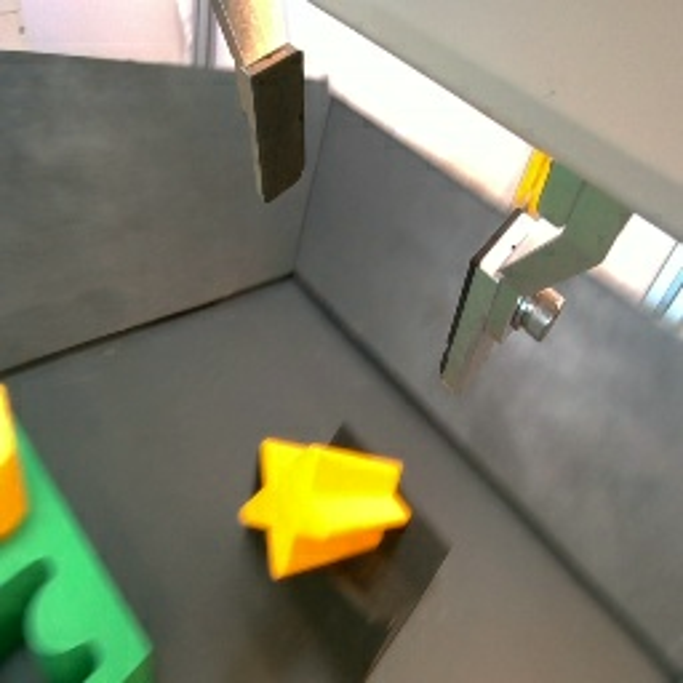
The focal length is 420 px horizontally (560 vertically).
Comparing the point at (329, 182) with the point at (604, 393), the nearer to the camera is the point at (604, 393).
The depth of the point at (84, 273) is 39.7 centimetres.
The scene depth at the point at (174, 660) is 26.3 centimetres.
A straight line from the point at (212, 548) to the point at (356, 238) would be 34.6 centimetres long.
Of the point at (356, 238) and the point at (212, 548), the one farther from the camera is the point at (356, 238).
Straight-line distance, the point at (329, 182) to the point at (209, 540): 40.3 centimetres.
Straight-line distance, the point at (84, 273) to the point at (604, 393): 51.8 centimetres.
